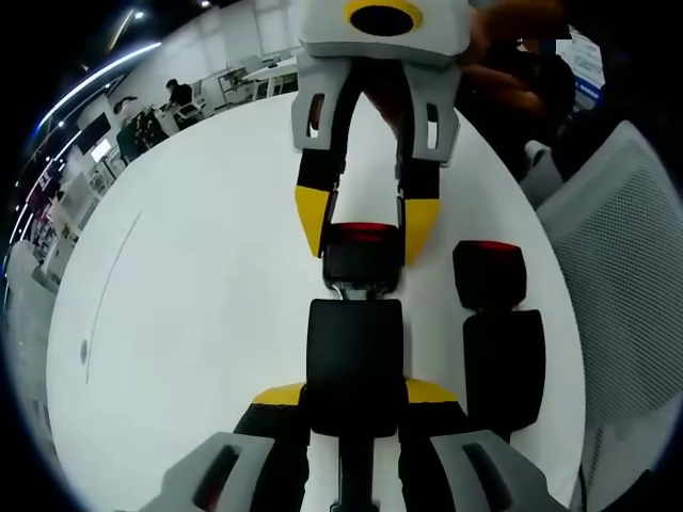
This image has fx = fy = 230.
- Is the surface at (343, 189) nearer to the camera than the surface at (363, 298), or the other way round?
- The surface at (363, 298)
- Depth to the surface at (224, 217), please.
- 20.6cm
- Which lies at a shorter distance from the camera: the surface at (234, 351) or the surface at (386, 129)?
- The surface at (234, 351)
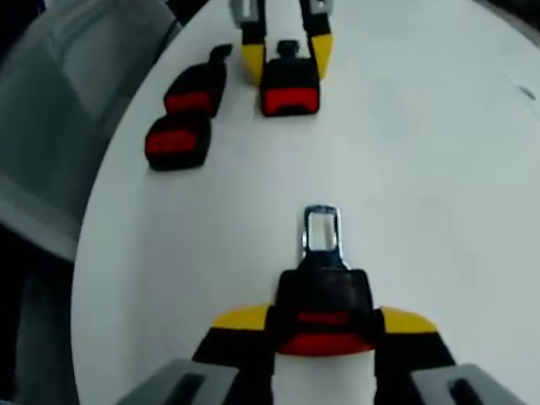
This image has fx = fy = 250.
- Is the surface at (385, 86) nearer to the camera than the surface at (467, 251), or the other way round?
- The surface at (467, 251)
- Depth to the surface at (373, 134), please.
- 19.4cm
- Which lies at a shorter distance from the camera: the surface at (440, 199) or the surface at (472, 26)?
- The surface at (440, 199)
